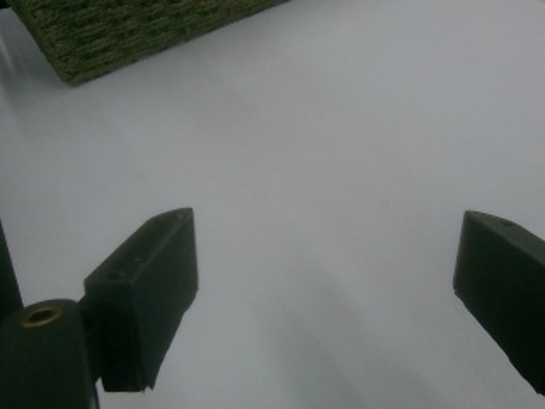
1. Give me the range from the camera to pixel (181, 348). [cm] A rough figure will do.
Around 18cm.
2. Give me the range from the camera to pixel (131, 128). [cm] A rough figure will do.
Around 28cm.
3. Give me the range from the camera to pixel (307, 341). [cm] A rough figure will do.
Around 17cm.
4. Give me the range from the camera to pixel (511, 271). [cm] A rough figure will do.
Around 8cm.
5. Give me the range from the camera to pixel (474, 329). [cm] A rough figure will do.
Around 17cm.
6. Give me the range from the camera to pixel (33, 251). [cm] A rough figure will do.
Around 22cm.
